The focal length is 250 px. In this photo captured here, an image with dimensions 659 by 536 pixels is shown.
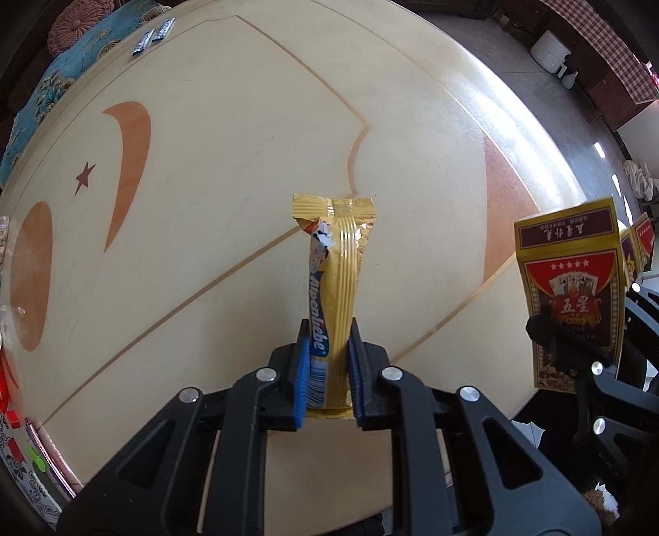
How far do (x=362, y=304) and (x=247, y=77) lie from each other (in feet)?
0.708

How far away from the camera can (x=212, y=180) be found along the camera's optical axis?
0.158 metres

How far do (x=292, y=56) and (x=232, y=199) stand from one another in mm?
159

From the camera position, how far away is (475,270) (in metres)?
0.154

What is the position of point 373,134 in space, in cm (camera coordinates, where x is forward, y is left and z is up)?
(16.6, -3.2, 9.5)

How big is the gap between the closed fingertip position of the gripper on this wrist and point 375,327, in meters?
0.032

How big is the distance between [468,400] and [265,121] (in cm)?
20.5

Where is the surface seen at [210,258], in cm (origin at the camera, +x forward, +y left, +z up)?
(15.0, 7.7, 0.4)

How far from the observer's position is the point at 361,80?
6.89 inches

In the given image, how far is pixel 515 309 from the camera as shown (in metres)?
0.151

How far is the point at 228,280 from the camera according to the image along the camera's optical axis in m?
0.149

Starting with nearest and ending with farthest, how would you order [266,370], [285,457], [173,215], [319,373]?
1. [266,370]
2. [319,373]
3. [285,457]
4. [173,215]

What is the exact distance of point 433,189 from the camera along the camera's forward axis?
0.161 m

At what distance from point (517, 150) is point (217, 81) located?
28.8 cm

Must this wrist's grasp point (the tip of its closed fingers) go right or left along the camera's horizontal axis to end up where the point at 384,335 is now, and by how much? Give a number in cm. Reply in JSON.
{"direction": "right", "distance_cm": 3.3}

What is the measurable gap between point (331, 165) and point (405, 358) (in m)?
0.133

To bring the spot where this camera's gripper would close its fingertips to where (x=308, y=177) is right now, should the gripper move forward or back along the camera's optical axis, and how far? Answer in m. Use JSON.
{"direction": "forward", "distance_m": 0.029}

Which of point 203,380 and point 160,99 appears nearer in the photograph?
point 203,380

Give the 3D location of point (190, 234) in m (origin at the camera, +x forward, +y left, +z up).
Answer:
(0.152, 0.093, 0.020)

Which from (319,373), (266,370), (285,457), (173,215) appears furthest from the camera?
(173,215)

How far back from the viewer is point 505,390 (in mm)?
142

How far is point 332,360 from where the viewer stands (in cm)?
10.1

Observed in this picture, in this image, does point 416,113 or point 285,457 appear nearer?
point 285,457

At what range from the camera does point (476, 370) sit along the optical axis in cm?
14.4

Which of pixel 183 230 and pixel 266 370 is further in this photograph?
pixel 183 230

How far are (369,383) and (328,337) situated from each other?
0.100 ft

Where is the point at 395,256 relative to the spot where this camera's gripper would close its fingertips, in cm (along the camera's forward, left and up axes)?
(2.3, -4.1, 4.0)
